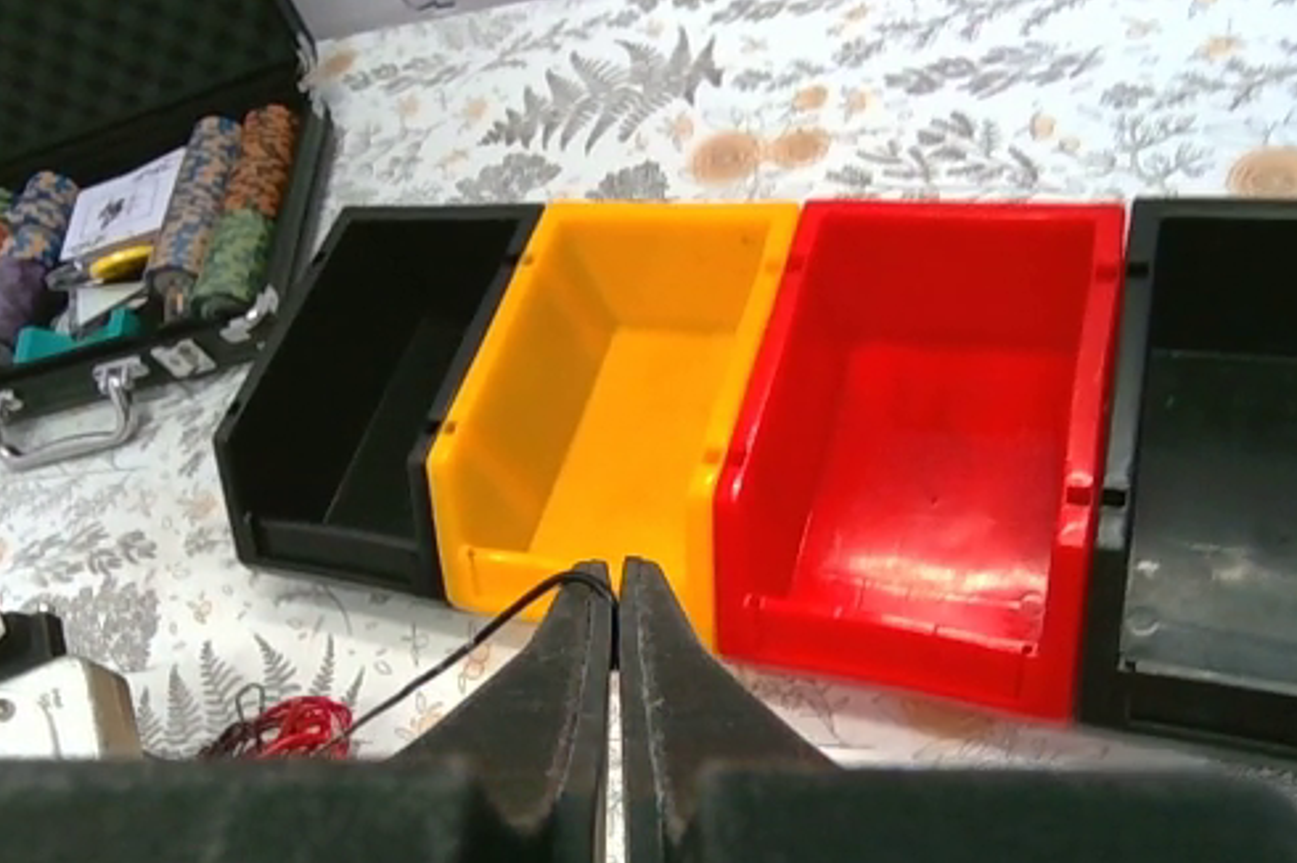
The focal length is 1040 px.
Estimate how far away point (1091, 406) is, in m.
0.33
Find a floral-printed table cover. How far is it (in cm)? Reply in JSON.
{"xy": [1253, 30], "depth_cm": 49.1}
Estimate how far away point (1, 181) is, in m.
0.75
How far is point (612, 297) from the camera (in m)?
0.50
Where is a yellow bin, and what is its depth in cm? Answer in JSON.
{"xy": [588, 427], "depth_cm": 49.3}
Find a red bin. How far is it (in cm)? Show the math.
Location: (906, 493)
Edges: (884, 684), (944, 206)
Size in pixels = √((944 - 884)² + (684 - 206)²) = 482 px
Physical size ≈ 17.9 cm
Distance from the camera = focal length · physical size / size in pixels = 1040 · 17.9 / 482 = 38.6 cm
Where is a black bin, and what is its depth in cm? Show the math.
Location: (324, 440)
Edges: (315, 573), (407, 211)
Size in pixels = √((407 - 315)² + (573 - 211)²) = 374 px
Physical size ≈ 17.9 cm
Distance from the camera = focal length · physical size / size in pixels = 1040 · 17.9 / 374 = 49.8 cm
